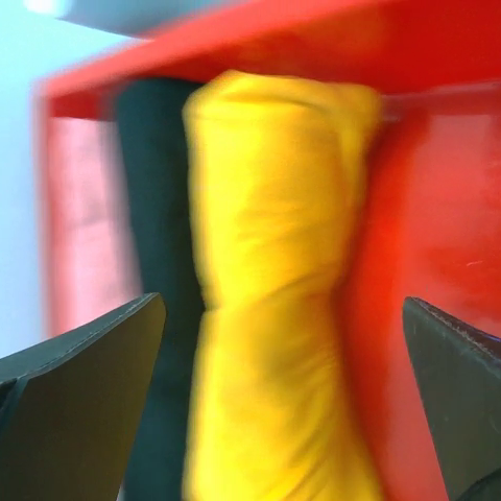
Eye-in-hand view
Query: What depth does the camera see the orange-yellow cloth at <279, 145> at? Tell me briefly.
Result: Maybe 0.174 metres.
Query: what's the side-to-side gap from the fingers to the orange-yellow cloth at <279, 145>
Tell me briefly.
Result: Something like 0.002 metres to the left.
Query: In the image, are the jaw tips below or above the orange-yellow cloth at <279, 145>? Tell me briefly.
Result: In the image, the jaw tips are below the orange-yellow cloth at <279, 145>.
